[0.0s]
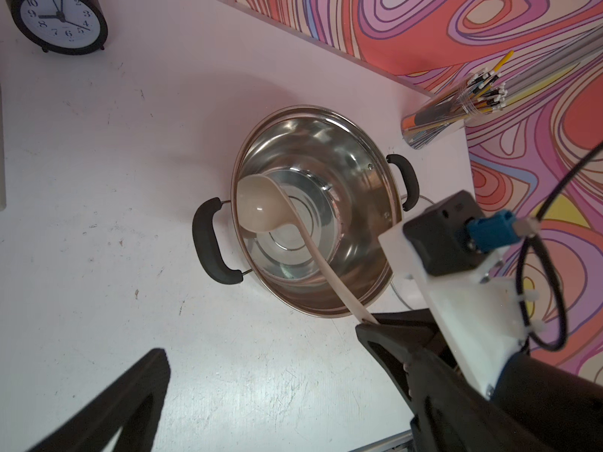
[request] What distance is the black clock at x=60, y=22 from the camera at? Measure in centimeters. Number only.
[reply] 27.9
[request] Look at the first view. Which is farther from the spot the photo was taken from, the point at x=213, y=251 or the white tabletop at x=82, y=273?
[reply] white tabletop at x=82, y=273
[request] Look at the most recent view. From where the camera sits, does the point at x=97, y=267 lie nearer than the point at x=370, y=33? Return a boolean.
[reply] True
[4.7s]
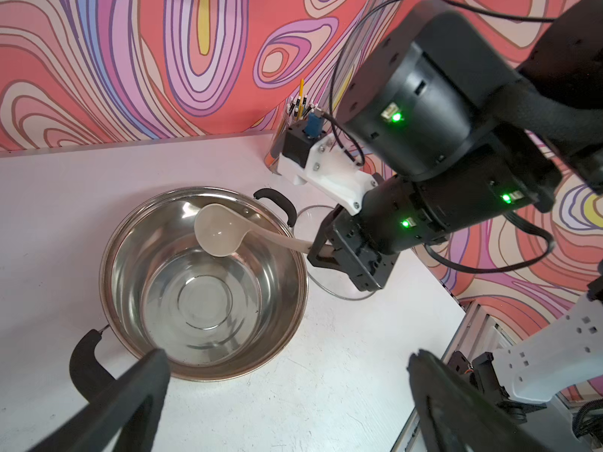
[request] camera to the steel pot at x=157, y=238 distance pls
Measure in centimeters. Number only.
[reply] 37.2
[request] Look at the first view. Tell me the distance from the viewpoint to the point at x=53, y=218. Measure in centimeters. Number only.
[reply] 28.0
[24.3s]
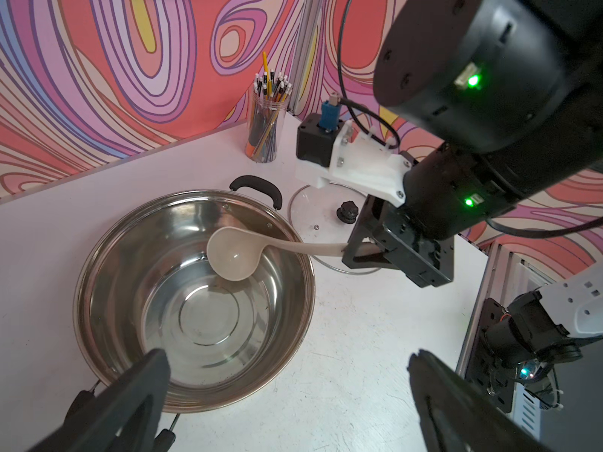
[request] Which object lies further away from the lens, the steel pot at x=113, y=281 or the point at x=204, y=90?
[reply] point at x=204, y=90
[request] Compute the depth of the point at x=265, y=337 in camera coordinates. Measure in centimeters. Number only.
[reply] 37.8
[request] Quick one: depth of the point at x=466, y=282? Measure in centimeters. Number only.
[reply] 56.5
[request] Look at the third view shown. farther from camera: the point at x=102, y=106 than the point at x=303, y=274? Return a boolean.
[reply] True
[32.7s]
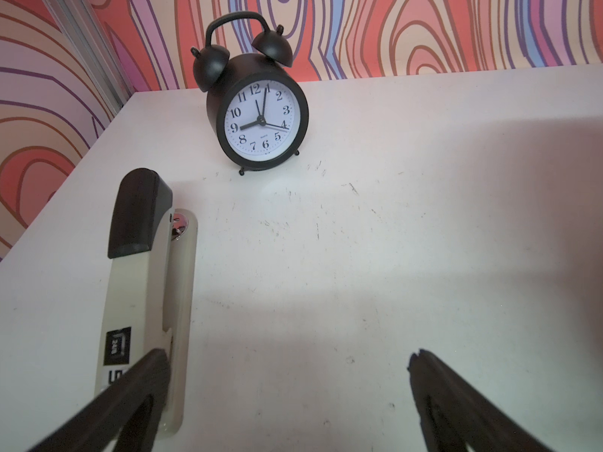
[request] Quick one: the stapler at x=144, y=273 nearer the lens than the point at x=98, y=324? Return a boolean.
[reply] True
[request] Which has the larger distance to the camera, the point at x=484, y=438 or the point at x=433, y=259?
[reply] point at x=433, y=259
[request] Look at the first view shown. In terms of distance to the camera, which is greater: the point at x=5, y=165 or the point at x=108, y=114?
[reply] point at x=108, y=114
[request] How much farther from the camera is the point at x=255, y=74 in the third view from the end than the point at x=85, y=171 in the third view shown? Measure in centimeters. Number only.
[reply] 15.6
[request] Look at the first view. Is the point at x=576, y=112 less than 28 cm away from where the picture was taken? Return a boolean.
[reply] False
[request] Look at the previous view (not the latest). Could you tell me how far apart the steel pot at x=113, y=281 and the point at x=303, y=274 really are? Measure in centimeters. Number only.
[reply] 23.1
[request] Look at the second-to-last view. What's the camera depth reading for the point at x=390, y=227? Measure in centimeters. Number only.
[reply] 17.9
